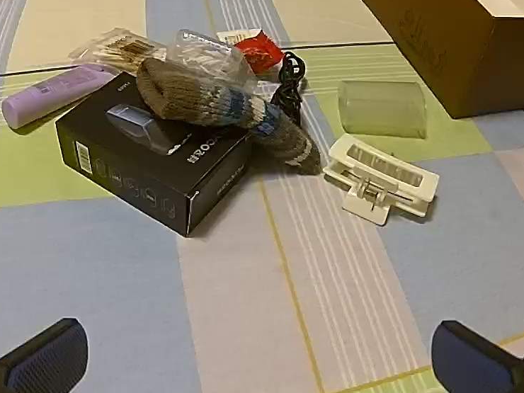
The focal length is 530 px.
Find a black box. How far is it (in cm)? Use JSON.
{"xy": [161, 166], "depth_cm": 35.0}
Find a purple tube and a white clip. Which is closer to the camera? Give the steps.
Purple tube: pixel (55, 95), depth ≈ 42.9 cm
White clip: pixel (381, 175), depth ≈ 38.4 cm
Comparison: 38.4 < 42.9
Answer: white clip
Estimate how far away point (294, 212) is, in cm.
39.3
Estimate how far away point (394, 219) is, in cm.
39.5
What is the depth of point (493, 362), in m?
0.103
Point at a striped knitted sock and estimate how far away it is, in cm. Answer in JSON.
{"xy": [218, 100], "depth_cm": 34.8}
